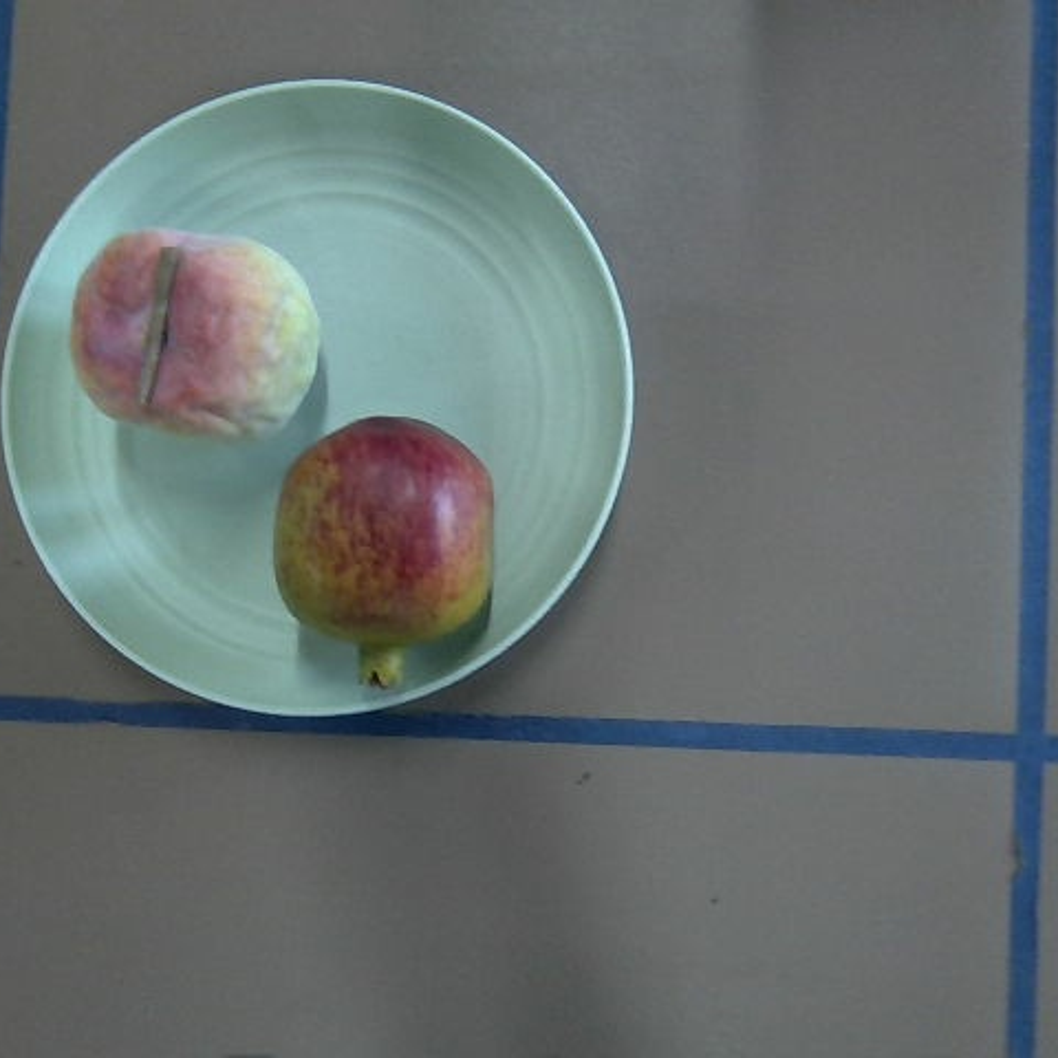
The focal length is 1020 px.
How broad is the pale green plate? No need to be exact.
23 cm.
Before the grasp: does the pomegranate located at (384, 523) fit within a 12 cm grip aperture?
Yep.
Which is the closer of the two, the pale green plate or the pomegranate located at (384, 523)?
The pomegranate.
